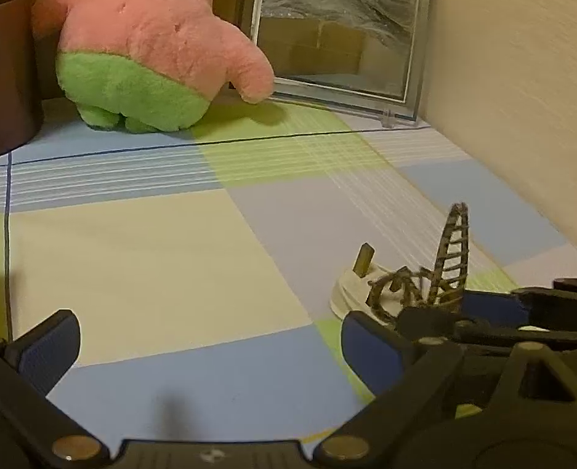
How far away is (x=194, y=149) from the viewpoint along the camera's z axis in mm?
403

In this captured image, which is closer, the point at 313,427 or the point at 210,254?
the point at 313,427

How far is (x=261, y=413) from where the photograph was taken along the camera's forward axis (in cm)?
22.2

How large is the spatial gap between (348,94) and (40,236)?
14.18 inches

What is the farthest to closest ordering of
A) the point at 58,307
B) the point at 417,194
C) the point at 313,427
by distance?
the point at 417,194 → the point at 58,307 → the point at 313,427

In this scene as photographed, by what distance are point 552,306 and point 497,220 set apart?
0.702 feet

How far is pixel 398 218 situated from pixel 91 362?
259 millimetres

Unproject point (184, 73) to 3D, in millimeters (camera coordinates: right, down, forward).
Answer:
(-86, -137, 366)

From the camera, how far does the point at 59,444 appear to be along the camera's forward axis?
5.8cm

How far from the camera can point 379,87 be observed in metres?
0.495

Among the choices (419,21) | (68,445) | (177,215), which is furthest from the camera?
(419,21)

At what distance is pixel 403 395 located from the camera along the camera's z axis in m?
0.079

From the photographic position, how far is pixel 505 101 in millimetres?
434

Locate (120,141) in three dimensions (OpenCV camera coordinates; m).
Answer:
(-0.151, -0.085, 0.391)

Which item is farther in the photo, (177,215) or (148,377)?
(177,215)

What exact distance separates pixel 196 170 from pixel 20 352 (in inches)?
11.76

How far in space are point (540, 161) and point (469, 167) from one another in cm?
8.2

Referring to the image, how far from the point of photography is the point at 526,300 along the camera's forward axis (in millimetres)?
207

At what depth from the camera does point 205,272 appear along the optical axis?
0.291m

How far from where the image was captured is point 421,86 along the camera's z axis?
493 mm

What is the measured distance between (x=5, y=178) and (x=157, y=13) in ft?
0.621

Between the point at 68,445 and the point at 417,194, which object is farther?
the point at 417,194

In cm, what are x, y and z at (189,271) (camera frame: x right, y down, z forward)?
(-6.3, 2.4, 29.0)
